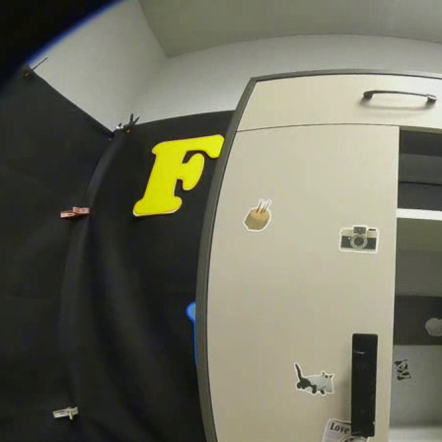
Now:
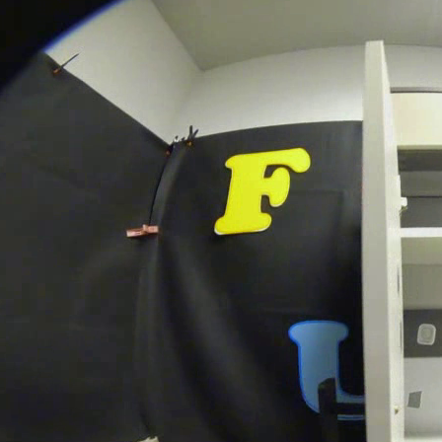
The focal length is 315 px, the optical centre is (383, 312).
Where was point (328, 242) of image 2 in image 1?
hidden
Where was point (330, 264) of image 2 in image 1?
hidden
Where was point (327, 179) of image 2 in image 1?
hidden
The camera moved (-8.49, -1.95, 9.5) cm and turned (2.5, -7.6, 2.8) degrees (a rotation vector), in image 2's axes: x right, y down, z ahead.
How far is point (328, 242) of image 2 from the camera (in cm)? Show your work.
Match in image 1: hidden, so can't triangulate
Depth by eye ≈ 76.0 cm
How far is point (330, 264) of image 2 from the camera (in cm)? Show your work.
Match in image 1: hidden, so can't triangulate
Depth by eye ≈ 75.8 cm
